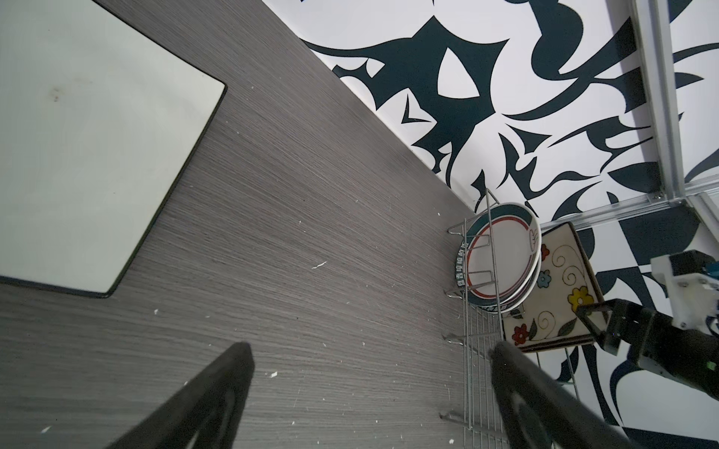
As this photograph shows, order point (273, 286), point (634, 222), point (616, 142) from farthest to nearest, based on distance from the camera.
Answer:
point (634, 222), point (616, 142), point (273, 286)

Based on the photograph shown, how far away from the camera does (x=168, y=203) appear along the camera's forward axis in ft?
0.738

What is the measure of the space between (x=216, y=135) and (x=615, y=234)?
3.171 ft

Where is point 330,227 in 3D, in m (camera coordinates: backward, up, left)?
(-0.350, -0.016, 0.053)

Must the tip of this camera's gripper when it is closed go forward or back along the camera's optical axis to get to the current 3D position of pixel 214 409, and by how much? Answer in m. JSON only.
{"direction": "back", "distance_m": 0.018}

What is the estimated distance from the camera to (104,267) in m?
0.171

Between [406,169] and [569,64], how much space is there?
0.335 m

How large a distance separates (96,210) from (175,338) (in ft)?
0.349

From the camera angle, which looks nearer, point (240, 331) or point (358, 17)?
point (240, 331)

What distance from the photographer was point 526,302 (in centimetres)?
55.2

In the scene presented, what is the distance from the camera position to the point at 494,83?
49.1 cm

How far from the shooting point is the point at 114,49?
21.5 centimetres

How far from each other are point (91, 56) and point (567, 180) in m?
0.884

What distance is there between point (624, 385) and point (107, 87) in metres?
0.998

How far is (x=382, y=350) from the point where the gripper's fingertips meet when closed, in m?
0.284

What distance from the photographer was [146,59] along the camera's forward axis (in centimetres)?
23.0

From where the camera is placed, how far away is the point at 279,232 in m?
0.293

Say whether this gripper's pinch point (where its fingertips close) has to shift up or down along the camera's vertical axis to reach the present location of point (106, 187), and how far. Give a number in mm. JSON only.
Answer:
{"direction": "up", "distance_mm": 70}

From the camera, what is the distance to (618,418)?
561 mm

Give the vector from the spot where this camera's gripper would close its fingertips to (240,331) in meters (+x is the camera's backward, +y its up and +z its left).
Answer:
(-0.142, -0.051, 0.119)

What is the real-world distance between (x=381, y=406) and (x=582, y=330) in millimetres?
375

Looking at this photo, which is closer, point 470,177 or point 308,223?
point 308,223

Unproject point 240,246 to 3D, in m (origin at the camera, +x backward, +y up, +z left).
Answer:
(-0.258, -0.030, 0.132)

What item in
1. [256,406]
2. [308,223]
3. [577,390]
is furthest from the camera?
[577,390]

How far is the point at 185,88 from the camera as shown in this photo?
0.802 ft

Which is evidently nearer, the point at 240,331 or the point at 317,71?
the point at 240,331

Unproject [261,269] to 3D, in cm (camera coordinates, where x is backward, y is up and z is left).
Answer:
(-26.6, -5.4, 11.3)
